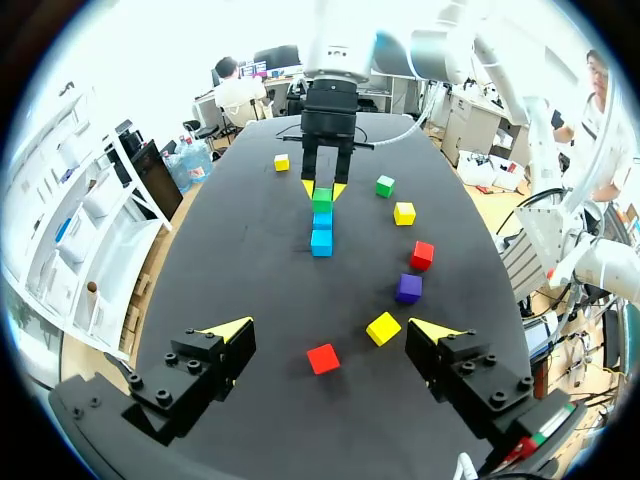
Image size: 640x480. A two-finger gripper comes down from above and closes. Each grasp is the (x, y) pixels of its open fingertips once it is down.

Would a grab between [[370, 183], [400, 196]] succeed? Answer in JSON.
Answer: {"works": true}

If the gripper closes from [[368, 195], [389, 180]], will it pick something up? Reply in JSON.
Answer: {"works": true}

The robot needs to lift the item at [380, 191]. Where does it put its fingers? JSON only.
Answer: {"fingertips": [[373, 186], [396, 194]]}

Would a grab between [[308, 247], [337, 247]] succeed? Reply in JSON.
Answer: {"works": true}

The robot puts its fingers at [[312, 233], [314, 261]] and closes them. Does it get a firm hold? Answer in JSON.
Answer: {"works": true}

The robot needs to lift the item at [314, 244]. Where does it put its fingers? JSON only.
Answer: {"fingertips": [[306, 246], [339, 246]]}

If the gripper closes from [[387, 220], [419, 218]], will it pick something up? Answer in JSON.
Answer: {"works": true}

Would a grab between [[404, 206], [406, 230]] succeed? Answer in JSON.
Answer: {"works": true}

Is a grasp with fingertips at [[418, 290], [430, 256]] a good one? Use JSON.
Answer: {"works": false, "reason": "blocked"}

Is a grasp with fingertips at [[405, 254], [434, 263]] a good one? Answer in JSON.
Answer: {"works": true}

